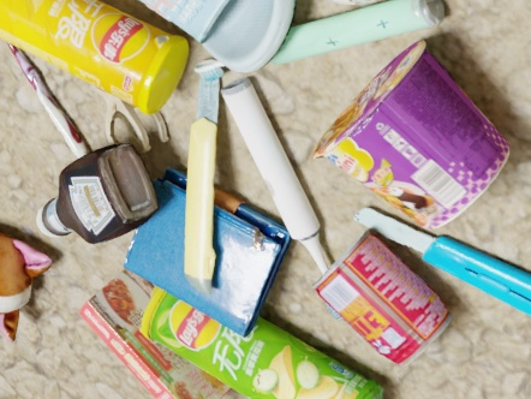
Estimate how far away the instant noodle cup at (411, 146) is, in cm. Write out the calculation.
Opposite edges: (423, 39), (317, 157)
True size across the view ≈ 11.3 cm
Size in the image = √((423 − 317)² + (157 − 39)²) = 159 px
Focal length ≈ 1100 px
Distance from the camera = focal length × true size ÷ size in the image = 1100 × 11.3 ÷ 159 = 78.2 cm
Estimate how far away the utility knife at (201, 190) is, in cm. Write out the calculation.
Opposite edges: (207, 60), (197, 287)
True size across the view ≈ 19.3 cm
Size in the image = √((207 − 197)² + (287 − 60)²) = 227 px
Distance from the camera = focal length × true size ÷ size in the image = 1100 × 19.3 ÷ 227 = 93.5 cm
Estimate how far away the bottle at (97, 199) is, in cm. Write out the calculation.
Opposite edges: (38, 225), (149, 173)
True size across the view ≈ 11.3 cm
Size in the image = √((149 − 38)² + (225 − 173)²) = 123 px
Distance from the camera = focal length × true size ÷ size in the image = 1100 × 11.3 ÷ 123 = 101.1 cm
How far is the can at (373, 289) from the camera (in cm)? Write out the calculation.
Opposite edges: (340, 259), (427, 345)
True size across the view ≈ 9.7 cm
Size in the image = √((427 − 340)² + (345 − 259)²) = 122 px
Distance from the camera = focal length × true size ÷ size in the image = 1100 × 9.7 ÷ 122 = 87.5 cm
